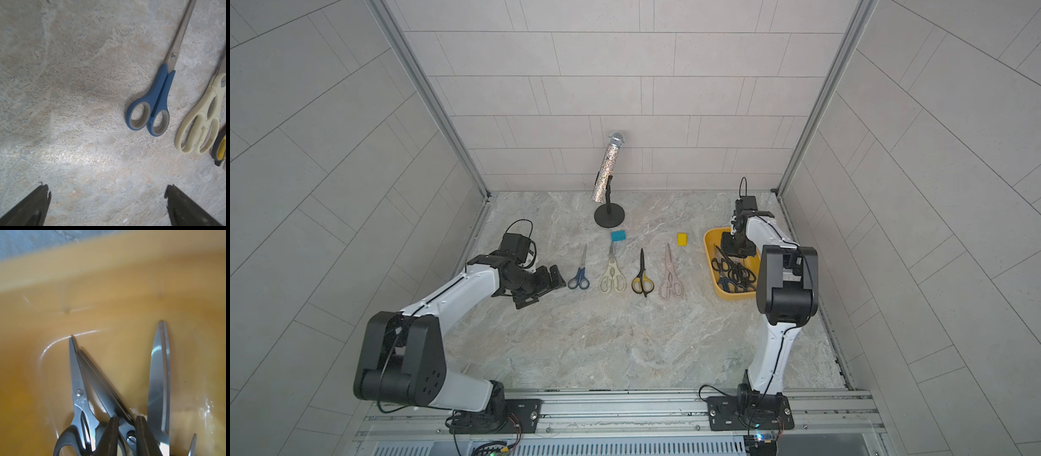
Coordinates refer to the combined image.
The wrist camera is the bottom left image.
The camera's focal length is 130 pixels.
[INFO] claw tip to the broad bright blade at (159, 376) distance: 3.9 centimeters.
